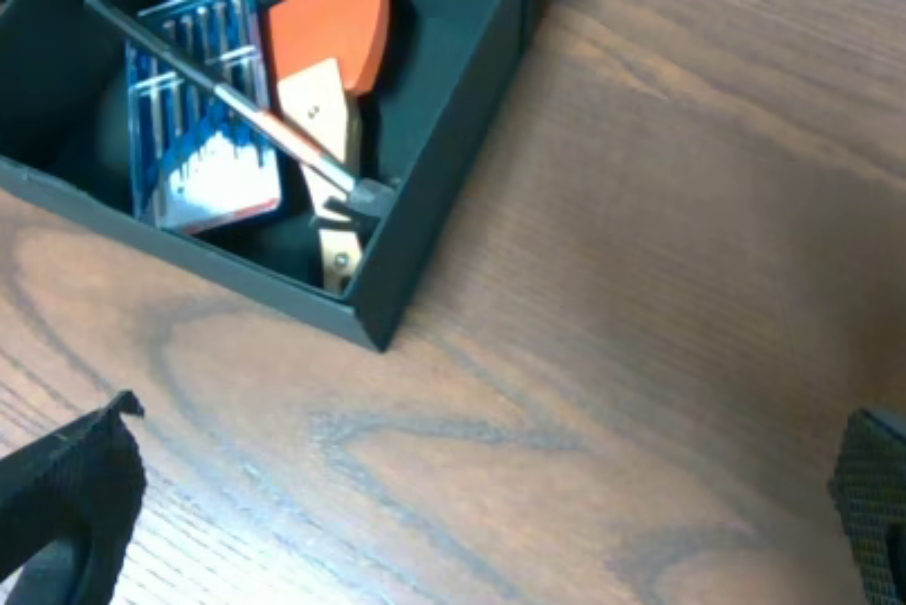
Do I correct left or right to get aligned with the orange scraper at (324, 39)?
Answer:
Left
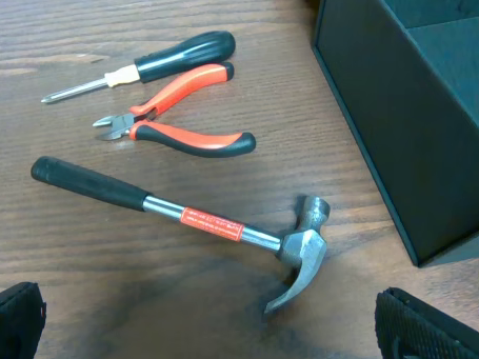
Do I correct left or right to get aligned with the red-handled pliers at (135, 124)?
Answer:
Left
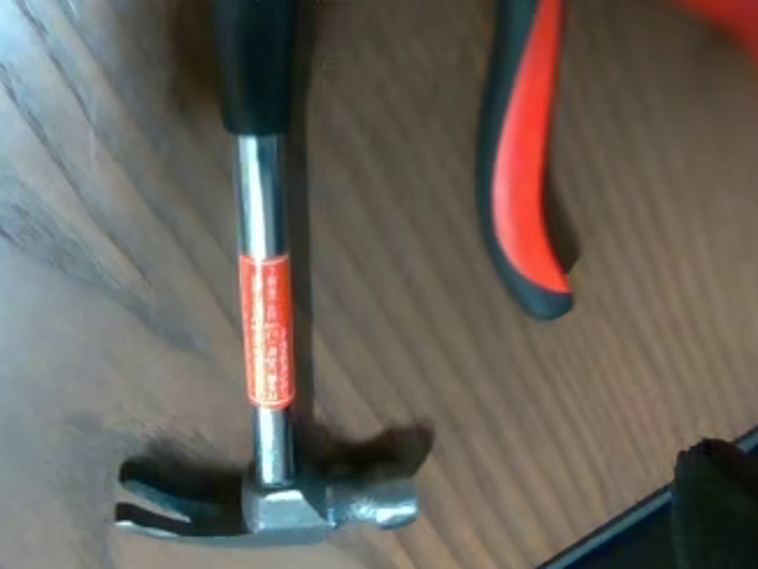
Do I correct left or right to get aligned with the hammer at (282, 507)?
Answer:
Left
